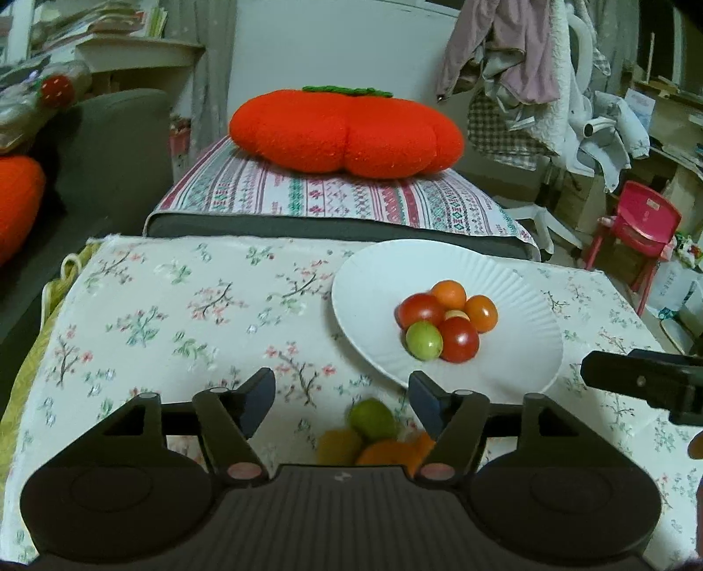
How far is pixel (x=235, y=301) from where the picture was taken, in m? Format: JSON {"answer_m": 0.296}
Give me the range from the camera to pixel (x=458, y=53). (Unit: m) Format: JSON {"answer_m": 0.846}
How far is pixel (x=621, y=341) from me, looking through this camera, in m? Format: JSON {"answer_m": 0.325}
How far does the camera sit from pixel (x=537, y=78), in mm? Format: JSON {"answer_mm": 691}
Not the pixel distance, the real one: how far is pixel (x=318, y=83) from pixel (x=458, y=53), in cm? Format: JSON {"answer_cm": 90.2}
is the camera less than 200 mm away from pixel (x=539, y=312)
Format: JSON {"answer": false}
